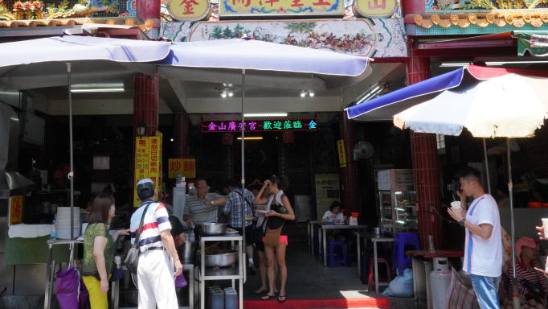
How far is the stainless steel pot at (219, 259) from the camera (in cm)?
602.0
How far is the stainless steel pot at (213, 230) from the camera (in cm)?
605.5
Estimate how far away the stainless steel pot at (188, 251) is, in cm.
619.9
